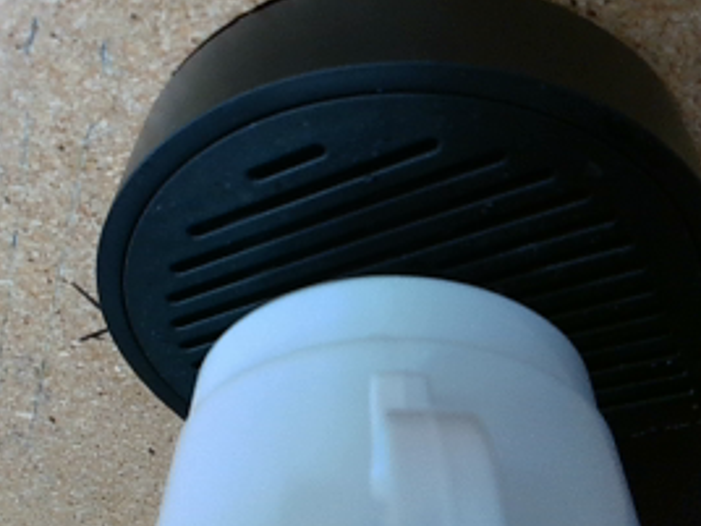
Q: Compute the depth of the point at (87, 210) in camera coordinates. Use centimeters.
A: 17.9
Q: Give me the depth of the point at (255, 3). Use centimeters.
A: 14.2
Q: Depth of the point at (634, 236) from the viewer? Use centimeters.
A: 13.4
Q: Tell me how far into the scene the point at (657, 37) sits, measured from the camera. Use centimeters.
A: 14.2
